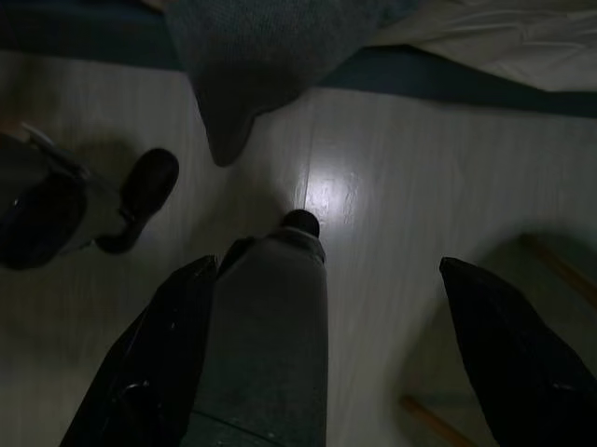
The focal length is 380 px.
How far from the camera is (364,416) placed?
645 mm

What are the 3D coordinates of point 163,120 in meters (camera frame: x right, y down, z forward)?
(-0.206, -0.150, 0.595)

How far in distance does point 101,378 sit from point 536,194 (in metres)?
0.697

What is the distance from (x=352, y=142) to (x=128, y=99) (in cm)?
35.6

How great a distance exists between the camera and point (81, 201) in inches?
13.51

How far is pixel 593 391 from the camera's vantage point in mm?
65

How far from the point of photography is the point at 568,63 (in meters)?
0.362

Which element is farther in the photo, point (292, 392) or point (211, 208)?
point (211, 208)

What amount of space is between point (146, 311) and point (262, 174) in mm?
528

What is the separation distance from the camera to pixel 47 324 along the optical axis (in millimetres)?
627

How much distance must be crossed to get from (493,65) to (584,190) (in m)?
0.371

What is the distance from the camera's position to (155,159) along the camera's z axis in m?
0.575

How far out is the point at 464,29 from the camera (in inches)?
13.00

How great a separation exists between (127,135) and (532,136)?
0.641 metres

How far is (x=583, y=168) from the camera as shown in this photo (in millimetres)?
605

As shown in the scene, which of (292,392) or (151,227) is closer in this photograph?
(292,392)

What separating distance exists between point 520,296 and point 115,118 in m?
0.632

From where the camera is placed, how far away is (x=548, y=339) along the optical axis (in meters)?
0.075

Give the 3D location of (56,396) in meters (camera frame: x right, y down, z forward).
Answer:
(-0.403, 0.303, 0.641)

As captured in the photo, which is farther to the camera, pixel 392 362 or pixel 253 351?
pixel 392 362

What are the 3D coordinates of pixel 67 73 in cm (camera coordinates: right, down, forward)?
(-35.4, -22.3, 59.2)
